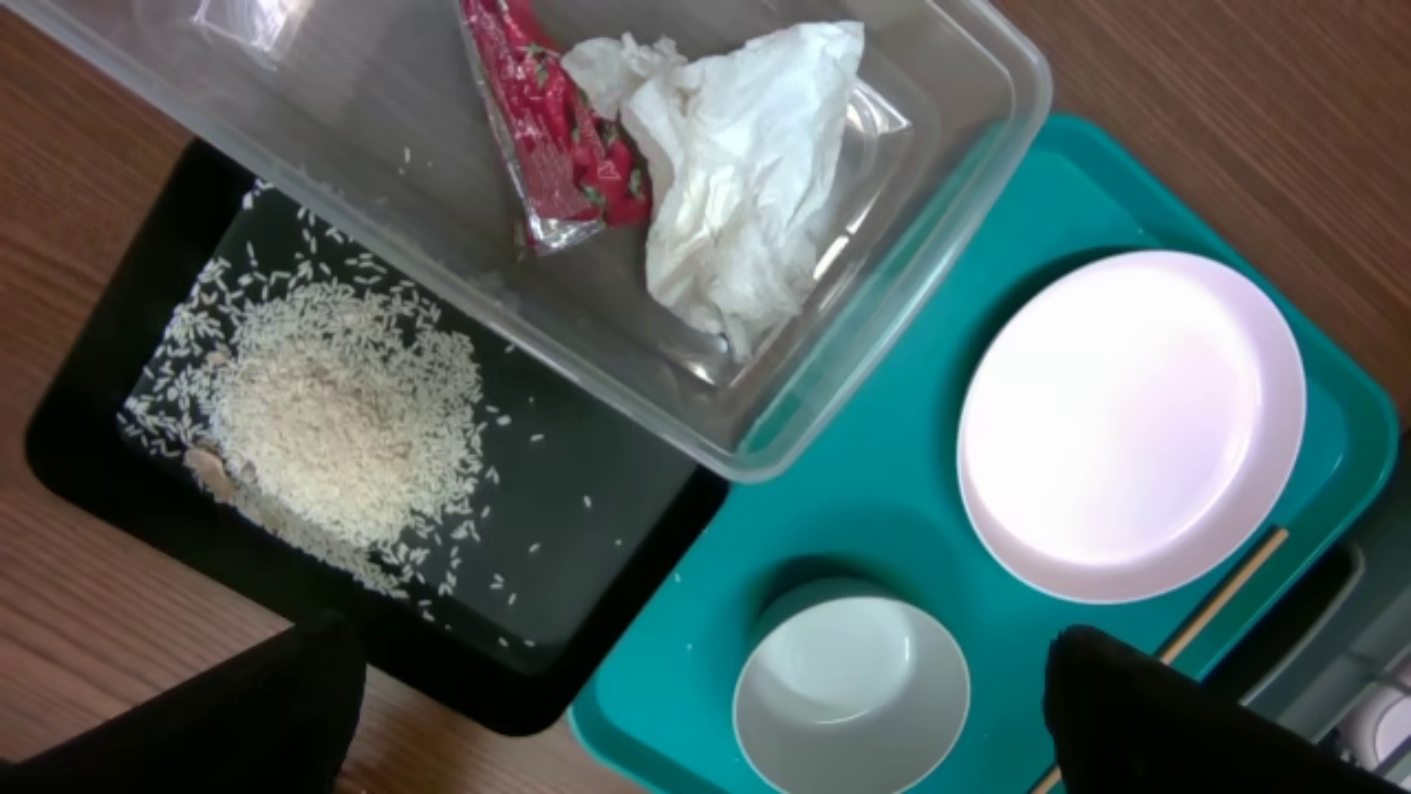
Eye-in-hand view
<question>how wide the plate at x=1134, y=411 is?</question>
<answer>I'd put it at 19 cm.</answer>
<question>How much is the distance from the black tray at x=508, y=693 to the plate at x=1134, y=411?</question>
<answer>About 37 cm.</answer>
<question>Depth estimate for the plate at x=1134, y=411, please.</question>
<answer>38 cm, roughly.</answer>
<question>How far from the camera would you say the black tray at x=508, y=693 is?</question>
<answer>The camera is 38 cm from the black tray at x=508, y=693.</answer>
